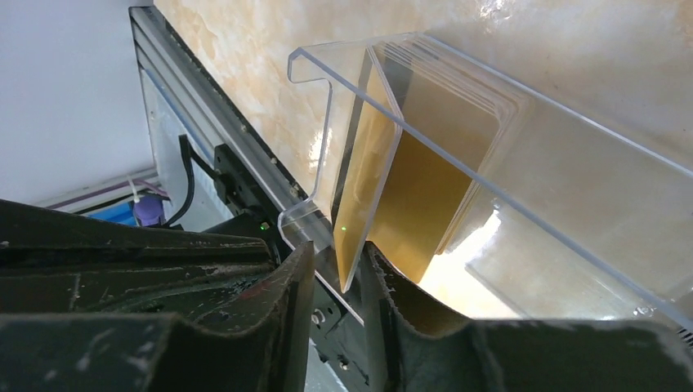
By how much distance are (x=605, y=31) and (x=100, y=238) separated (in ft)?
0.477

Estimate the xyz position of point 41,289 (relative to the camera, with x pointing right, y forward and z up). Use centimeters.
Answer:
(-5.9, 6.7, -1.8)

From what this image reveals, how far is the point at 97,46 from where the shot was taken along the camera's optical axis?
1.352 feet

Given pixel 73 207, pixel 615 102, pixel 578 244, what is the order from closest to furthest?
1. pixel 615 102
2. pixel 578 244
3. pixel 73 207

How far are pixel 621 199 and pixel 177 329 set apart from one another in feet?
0.437

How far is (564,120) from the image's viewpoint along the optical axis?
118 mm

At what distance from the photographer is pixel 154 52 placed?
15.70 inches

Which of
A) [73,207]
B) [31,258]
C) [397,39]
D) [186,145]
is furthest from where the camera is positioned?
[73,207]

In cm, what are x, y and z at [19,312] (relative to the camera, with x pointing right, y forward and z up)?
(-5.8, 6.2, -2.0)

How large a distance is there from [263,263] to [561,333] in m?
0.090

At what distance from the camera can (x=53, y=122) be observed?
444 mm

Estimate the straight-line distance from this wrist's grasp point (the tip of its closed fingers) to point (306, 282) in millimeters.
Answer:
31

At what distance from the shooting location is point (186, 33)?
1.033 feet

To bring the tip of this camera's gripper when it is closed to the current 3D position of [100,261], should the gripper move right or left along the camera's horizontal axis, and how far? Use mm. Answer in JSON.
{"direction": "left", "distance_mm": 53}

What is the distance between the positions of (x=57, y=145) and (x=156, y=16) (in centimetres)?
23.6

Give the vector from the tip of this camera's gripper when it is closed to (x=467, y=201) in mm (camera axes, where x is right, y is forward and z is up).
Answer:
(58, 9, 19)

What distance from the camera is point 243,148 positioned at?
32.9 centimetres

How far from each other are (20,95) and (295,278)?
19.18 inches

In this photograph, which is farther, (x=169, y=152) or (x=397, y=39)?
(x=169, y=152)

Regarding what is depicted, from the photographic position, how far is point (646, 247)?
114 millimetres

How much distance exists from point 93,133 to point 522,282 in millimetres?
564

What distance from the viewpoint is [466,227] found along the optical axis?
0.545ft

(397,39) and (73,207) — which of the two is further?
(73,207)

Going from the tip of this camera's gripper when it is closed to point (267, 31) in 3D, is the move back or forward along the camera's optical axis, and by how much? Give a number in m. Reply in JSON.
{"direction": "forward", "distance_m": 0.074}

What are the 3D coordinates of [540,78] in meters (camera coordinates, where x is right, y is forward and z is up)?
(0.066, 0.118, 0.040)

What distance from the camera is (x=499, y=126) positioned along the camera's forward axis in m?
0.135

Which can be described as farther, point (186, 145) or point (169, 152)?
point (169, 152)
